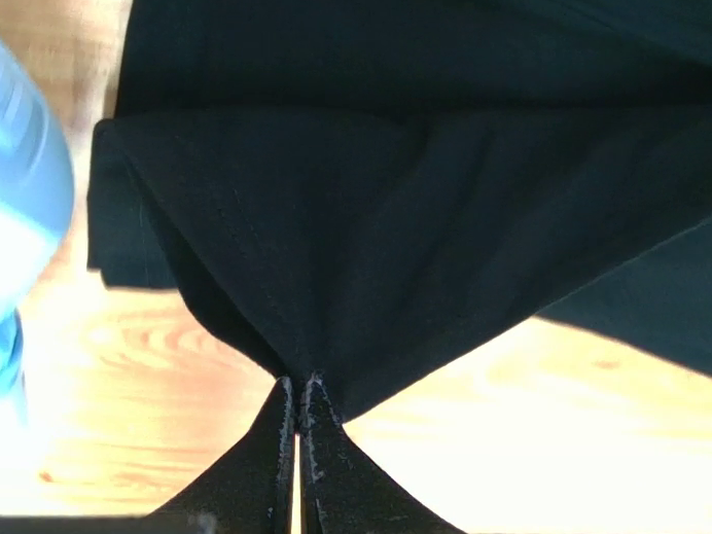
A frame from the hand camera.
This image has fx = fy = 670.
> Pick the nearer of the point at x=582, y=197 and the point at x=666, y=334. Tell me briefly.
The point at x=582, y=197 is nearer the lens.
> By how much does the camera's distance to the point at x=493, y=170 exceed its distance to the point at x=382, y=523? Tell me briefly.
Something like 14.8 cm.
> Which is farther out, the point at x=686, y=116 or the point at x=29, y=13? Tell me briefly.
That would be the point at x=686, y=116.
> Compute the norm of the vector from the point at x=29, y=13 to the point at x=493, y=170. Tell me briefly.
Around 14.5 cm.
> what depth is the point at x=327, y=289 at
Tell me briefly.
I'd say 20.8 cm.
